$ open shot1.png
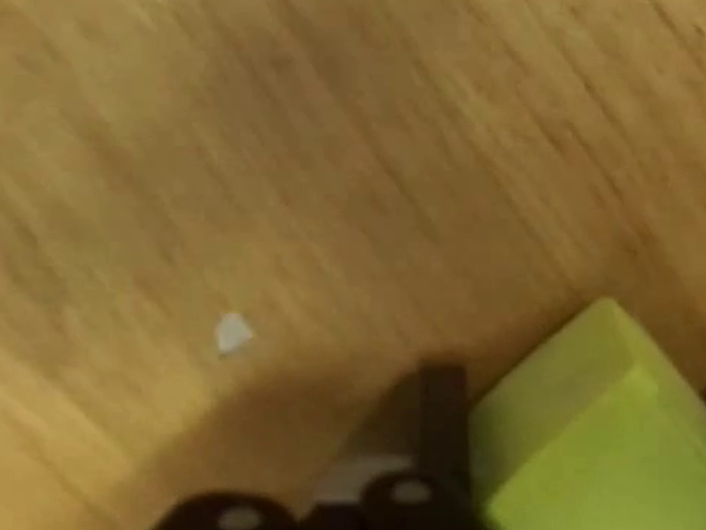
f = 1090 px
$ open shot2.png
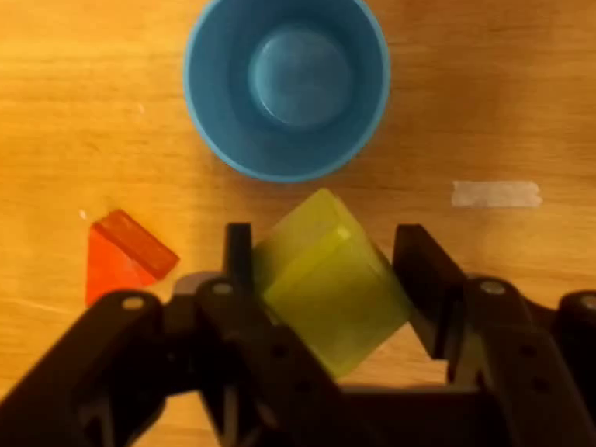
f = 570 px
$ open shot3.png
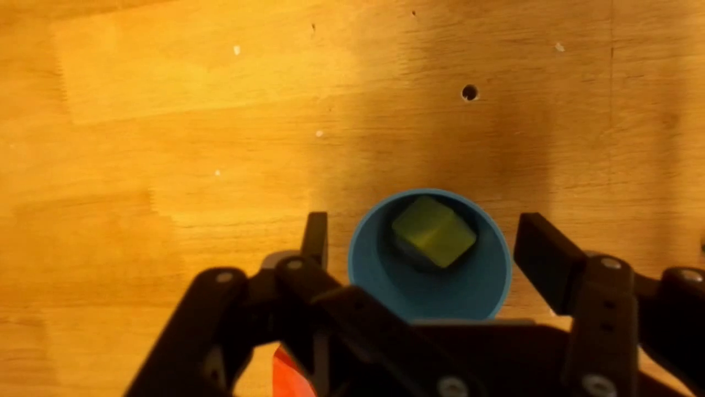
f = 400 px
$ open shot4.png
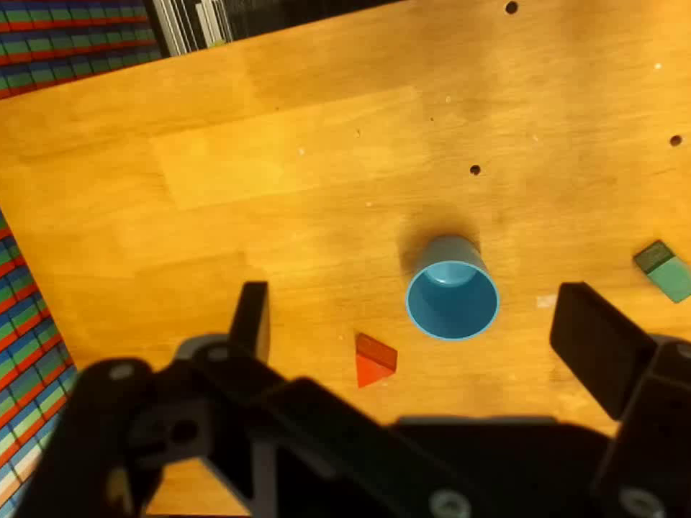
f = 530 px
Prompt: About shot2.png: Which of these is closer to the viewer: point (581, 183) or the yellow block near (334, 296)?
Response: The yellow block near (334, 296) is the nearer one.

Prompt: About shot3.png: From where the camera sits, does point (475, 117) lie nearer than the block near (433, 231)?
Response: Nope

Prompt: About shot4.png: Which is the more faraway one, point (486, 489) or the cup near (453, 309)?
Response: That would be the cup near (453, 309).

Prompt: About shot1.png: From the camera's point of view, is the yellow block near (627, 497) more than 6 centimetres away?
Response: Yep

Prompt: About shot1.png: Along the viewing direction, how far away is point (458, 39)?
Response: It's about 16.0 centimetres away.

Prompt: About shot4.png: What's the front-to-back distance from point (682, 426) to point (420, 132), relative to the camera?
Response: 39.6 centimetres behind.

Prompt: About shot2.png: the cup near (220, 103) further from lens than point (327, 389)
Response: Yep

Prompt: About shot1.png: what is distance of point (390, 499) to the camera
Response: The depth is 12.0 centimetres.

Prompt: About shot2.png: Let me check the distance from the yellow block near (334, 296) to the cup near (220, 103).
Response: They're about 14.9 centimetres apart.

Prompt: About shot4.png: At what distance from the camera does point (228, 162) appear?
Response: About 52.9 centimetres.

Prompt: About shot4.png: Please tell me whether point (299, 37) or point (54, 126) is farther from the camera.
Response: Point (54, 126) lies farther out.

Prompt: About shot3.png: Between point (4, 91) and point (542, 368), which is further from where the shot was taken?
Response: Point (4, 91), by depth.

